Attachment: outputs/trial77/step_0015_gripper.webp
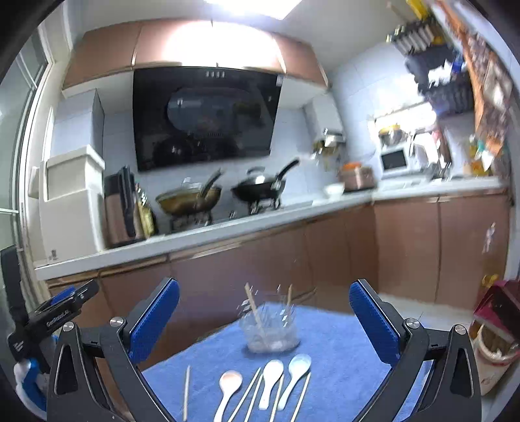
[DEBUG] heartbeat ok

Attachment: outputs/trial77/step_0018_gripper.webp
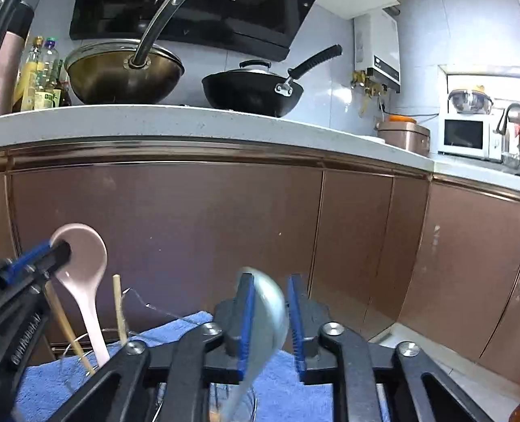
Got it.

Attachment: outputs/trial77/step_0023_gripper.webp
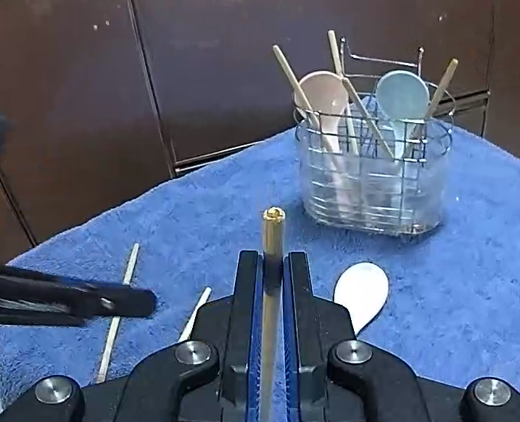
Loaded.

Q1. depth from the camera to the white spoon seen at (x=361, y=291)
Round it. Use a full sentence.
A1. The depth of the white spoon seen at (x=361, y=291) is 36 centimetres.

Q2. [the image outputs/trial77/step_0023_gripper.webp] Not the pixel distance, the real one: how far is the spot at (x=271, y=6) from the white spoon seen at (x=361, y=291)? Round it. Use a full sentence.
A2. In the real scene, the spot at (x=271, y=6) and the white spoon seen at (x=361, y=291) are separated by 38 centimetres, point to point.

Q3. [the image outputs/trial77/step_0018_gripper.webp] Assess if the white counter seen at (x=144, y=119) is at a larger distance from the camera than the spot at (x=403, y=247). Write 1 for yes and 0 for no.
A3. 0

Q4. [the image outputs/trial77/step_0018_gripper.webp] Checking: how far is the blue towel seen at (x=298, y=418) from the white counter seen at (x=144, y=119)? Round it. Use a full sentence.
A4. The distance from the blue towel seen at (x=298, y=418) to the white counter seen at (x=144, y=119) is 42 centimetres.

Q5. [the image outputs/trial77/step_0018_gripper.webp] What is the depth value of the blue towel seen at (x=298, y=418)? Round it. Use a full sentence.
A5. From the look of it, the blue towel seen at (x=298, y=418) is 21 centimetres from the camera.

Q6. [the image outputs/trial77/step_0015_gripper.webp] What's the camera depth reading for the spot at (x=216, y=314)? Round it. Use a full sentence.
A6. Relative to the camera, the spot at (x=216, y=314) sits at a depth of 65 centimetres.

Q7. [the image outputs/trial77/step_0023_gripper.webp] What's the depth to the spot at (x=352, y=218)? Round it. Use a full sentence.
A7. Seen from the camera, the spot at (x=352, y=218) lies at a depth of 42 centimetres.

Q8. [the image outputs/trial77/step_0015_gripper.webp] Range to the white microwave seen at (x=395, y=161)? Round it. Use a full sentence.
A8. From where the picture was taken, the white microwave seen at (x=395, y=161) is about 135 centimetres away.

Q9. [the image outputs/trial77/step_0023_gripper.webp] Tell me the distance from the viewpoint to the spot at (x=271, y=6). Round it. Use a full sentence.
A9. The distance between the lens and the spot at (x=271, y=6) is 54 centimetres.

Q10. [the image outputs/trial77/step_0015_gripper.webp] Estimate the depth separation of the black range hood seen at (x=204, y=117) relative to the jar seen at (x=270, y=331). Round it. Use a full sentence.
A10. From the camera, the black range hood seen at (x=204, y=117) is more distant than the jar seen at (x=270, y=331) by 46 centimetres.

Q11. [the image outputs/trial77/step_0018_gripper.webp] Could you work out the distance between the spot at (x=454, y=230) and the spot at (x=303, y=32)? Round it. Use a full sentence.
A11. The spot at (x=454, y=230) and the spot at (x=303, y=32) are 113 centimetres apart.

